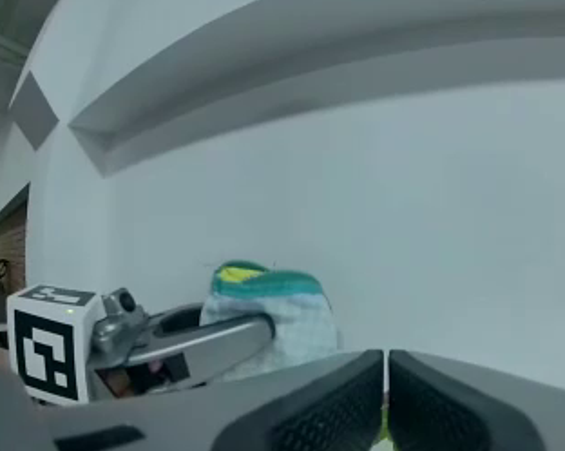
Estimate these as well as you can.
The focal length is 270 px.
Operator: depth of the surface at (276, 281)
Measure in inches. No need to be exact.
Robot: 8 inches
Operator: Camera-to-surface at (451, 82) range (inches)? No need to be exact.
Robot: 14 inches
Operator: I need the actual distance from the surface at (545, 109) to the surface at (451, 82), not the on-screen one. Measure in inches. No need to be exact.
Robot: 7 inches
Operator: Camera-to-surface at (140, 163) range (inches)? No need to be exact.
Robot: 32 inches
